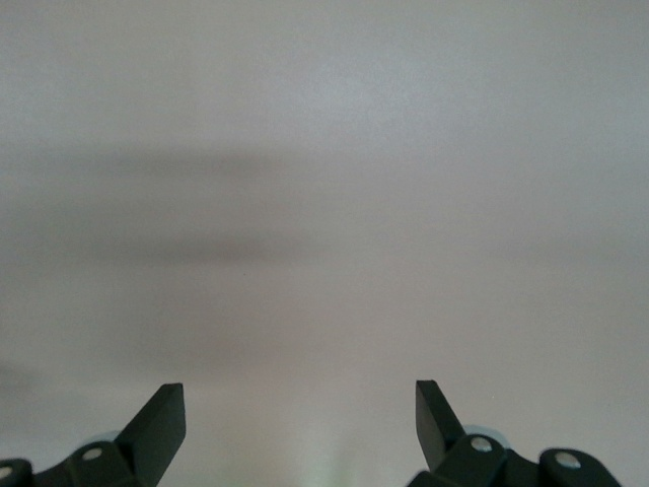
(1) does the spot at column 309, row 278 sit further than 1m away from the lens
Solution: nope
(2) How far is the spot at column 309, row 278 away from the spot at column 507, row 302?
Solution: approx. 0.279m
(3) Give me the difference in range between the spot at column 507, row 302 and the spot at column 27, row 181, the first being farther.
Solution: approx. 0.087m
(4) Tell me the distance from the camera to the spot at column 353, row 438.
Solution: approx. 0.596m
